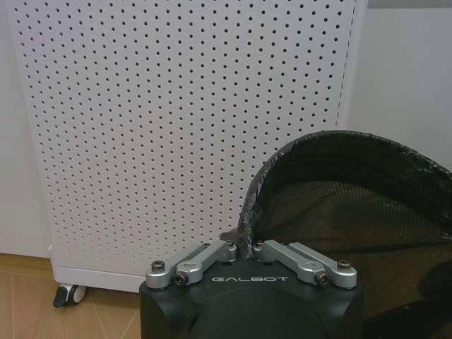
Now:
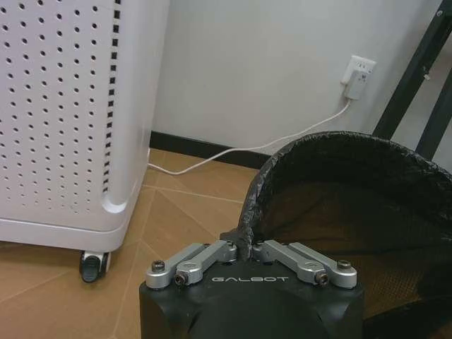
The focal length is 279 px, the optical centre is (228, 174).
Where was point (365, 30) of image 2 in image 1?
out of view
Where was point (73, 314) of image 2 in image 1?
out of view
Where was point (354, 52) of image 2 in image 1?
out of view
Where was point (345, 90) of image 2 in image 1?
out of view
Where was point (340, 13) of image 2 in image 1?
out of view
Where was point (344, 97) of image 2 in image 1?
out of view
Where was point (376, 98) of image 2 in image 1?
out of view
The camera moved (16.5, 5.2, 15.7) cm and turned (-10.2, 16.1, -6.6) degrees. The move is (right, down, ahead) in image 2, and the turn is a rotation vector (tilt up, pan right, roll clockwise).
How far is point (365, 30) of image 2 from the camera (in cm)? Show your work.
Same point in image 1: out of view, so can't triangulate
Depth by eye ~ 80.7 cm
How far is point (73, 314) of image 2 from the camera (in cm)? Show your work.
Same point in image 1: out of view, so can't triangulate
Depth by eye ~ 40.1 cm
